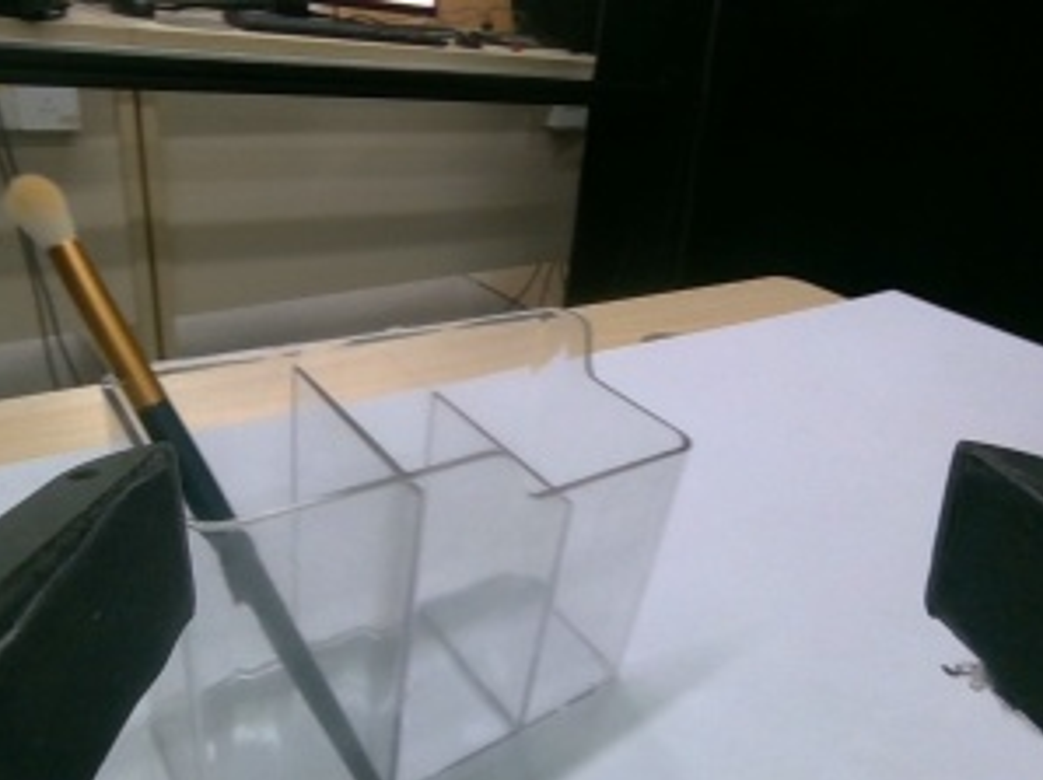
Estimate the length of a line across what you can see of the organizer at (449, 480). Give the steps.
Real size ≈ 11.3 cm
Edge pixels: (382, 333), (445, 766)
Size in the image = sqrt((445 - 382)^2 + (766 - 333)^2) = 438 px
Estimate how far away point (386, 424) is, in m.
0.208
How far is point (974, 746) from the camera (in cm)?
23.0
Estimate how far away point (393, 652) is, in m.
0.160
